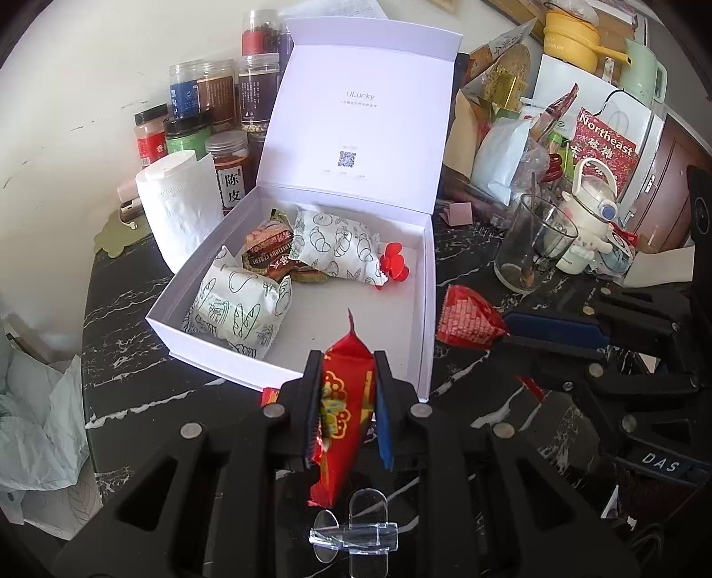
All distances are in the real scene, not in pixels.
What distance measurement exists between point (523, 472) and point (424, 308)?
19.3cm

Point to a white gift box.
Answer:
[418,311]

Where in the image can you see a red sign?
(605, 147)

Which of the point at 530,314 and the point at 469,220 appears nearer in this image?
the point at 530,314

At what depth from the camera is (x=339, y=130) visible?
29.4cm

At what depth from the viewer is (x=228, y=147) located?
0.953 feet

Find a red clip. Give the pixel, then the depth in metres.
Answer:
(394, 267), 0.276 metres

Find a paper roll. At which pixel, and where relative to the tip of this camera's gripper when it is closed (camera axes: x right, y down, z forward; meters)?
(178, 205), offset (-0.165, -0.113, 0.093)

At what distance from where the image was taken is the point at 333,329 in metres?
0.254

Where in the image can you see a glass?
(530, 249)

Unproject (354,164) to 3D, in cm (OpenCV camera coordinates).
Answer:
(0.9, -14.3, 30.3)

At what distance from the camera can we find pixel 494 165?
36.2 centimetres

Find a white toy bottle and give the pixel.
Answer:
(588, 214)

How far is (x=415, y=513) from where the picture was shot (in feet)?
0.484

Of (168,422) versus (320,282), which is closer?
(168,422)

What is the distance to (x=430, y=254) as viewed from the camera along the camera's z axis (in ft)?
0.860

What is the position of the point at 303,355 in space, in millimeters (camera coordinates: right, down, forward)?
(-39, 62, 233)

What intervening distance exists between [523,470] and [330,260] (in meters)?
0.240

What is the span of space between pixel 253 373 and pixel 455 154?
0.441 m

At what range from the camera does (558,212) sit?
27.2 cm

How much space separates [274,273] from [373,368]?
18.3 cm

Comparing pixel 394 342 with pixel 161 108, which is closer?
pixel 394 342

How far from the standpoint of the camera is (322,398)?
0.095m
